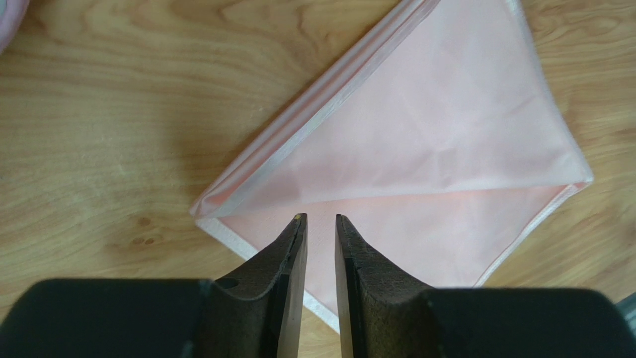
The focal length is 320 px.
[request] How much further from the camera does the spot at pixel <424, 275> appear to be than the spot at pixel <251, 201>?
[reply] Approx. 8.2 cm.
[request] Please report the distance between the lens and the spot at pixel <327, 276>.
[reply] Approx. 22.3 cm.
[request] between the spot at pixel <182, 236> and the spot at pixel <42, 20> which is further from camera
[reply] The spot at pixel <182, 236>.
